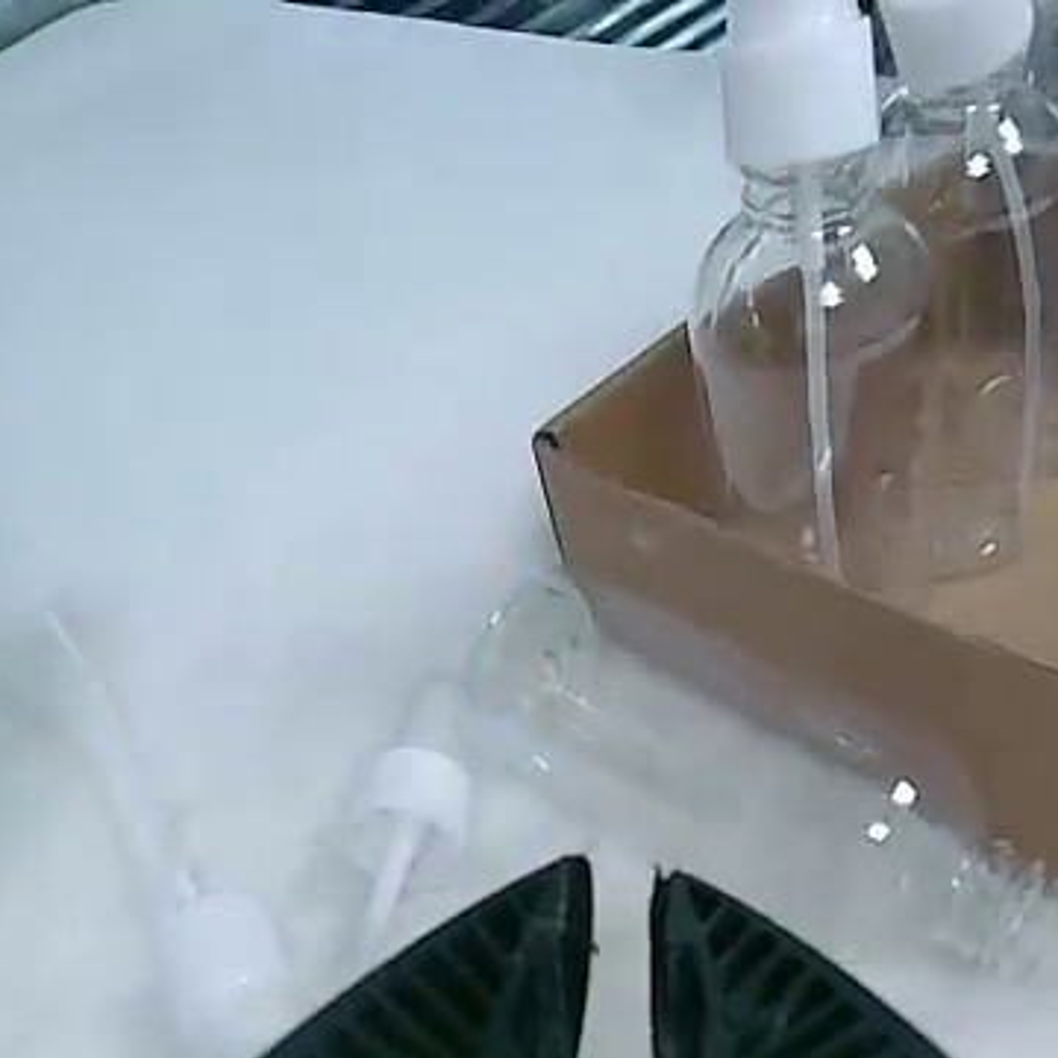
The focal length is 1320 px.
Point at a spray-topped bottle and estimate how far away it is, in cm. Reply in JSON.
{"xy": [812, 277], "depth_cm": 20.7}
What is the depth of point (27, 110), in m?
0.552
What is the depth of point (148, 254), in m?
0.448
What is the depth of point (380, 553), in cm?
32.7
